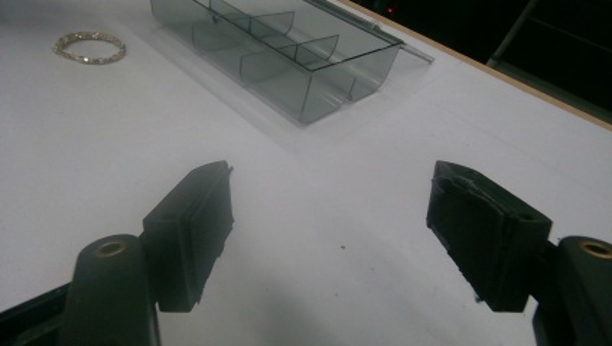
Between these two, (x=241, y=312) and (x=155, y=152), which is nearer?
(x=241, y=312)

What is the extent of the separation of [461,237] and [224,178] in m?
0.066

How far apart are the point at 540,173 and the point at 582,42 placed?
1.452m

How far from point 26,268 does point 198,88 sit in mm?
150

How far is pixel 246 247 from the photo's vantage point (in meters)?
0.145

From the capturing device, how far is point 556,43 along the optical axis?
1.293 metres

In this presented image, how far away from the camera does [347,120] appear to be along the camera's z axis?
9.45 inches

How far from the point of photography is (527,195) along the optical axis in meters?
0.222

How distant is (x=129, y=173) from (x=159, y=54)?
135 mm

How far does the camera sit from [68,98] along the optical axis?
0.625 feet

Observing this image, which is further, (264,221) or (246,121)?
(246,121)

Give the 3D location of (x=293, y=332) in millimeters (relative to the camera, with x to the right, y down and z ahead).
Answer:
(-5, 63, 123)

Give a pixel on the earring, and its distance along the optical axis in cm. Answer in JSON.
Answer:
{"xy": [88, 59], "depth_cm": 22.2}

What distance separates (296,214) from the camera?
165 millimetres

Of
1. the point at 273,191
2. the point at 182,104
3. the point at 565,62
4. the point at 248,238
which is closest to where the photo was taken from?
the point at 248,238

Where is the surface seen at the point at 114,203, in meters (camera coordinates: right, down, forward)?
(-0.089, 0.015, 0.146)

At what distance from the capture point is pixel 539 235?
0.211ft

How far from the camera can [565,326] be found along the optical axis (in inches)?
2.20
